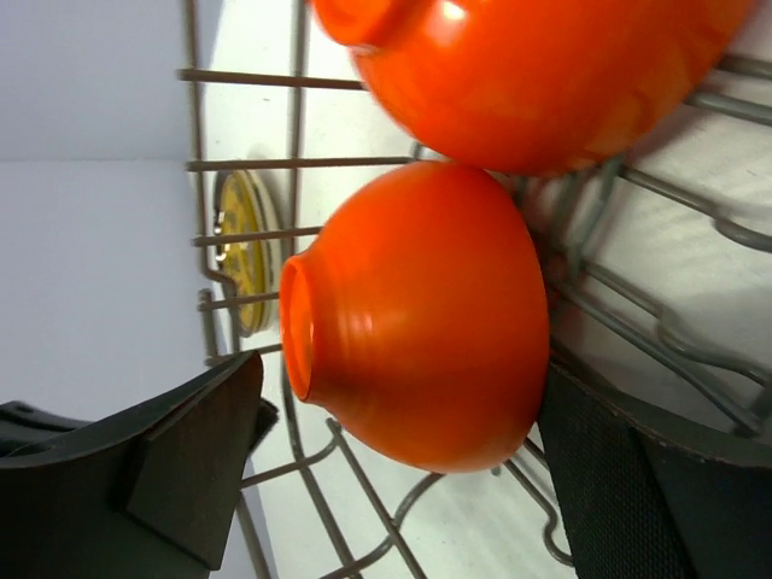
[request] To get to the glossy orange bowl at (414, 302) in this view, which way must the dish rack at (567, 235) slide, left or right?
1) right
2) left
[reply] 2)
[request] Is the glossy orange bowl at (414, 302) over 16 cm across?
1) No
2) Yes
[reply] 1)
